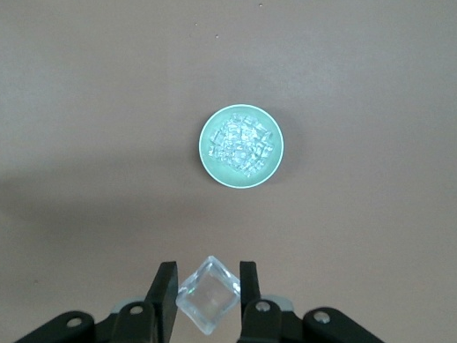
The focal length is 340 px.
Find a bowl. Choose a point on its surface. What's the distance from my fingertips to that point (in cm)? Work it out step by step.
Where the fingertips would meet: at (207, 279), depth ≈ 16.4 cm
Bowl: at (223, 174), depth ≈ 57.2 cm
Forward = object depth - fingertip depth = 57.2 - 16.4 = 40.8 cm
Right of the fingertips ≈ -0.1 cm
Down from the fingertips ≈ -2.9 cm
Distance = sqrt(forward^2 + right^2 + down^2) = sqrt(40.8^2 + (-0.1)^2 + (-2.9)^2) = 40.9 cm
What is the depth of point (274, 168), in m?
0.548
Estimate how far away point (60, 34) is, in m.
0.573
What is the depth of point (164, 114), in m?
0.589
